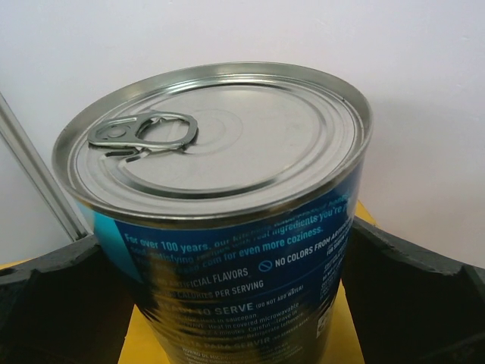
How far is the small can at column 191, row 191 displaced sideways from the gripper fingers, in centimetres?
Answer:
left: 1.1
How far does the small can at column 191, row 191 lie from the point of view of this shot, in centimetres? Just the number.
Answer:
7.2
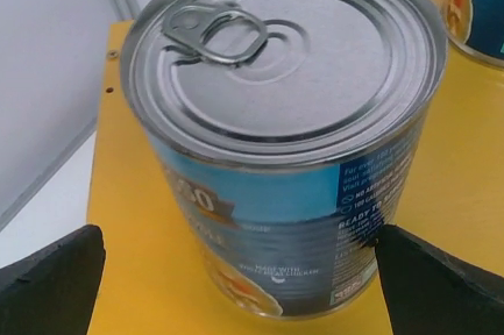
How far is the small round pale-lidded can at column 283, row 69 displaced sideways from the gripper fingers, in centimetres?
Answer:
right: 1.2
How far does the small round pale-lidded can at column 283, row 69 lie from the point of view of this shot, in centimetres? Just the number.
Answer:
11.9
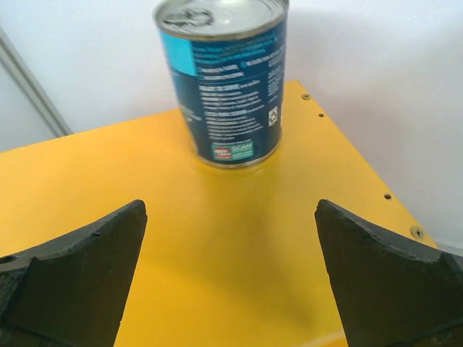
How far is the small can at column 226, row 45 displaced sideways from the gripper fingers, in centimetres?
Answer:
left: 0.2
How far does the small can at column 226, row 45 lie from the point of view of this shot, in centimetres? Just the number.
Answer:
15.5
